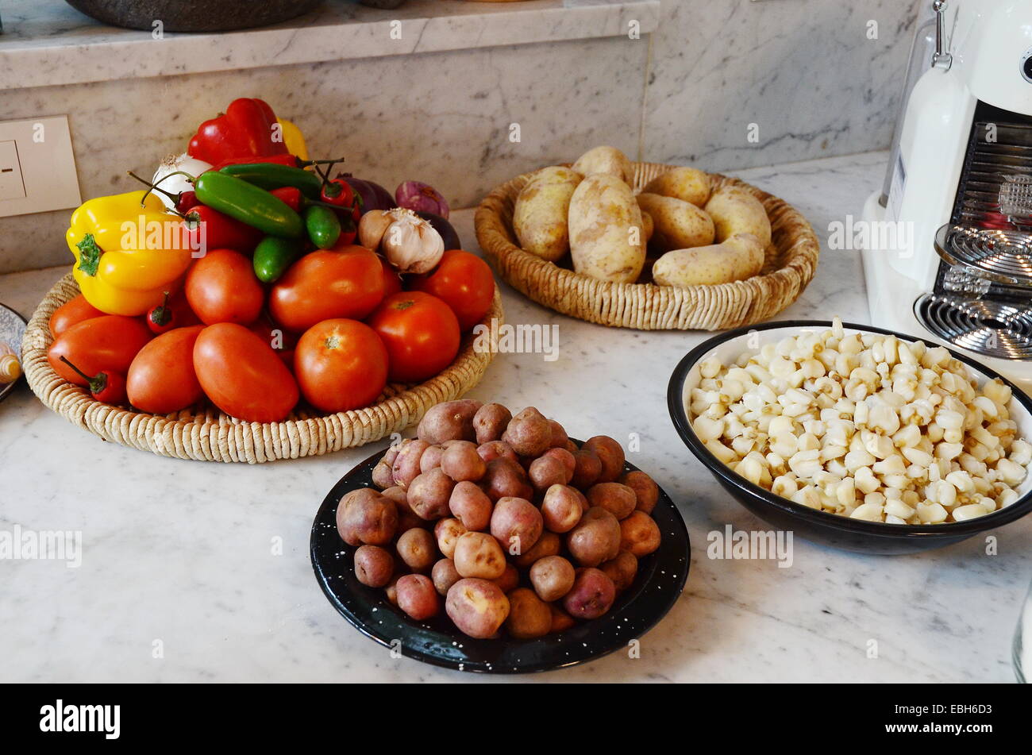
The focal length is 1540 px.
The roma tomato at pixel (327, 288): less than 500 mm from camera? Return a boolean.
False
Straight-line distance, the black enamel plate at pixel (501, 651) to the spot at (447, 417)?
175 mm.
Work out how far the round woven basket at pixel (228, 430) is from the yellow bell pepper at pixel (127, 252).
159 mm.
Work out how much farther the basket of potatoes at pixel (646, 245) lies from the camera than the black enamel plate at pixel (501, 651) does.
430 mm.
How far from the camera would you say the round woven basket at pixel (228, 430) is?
1133 mm.
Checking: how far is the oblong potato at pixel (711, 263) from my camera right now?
1319 mm.
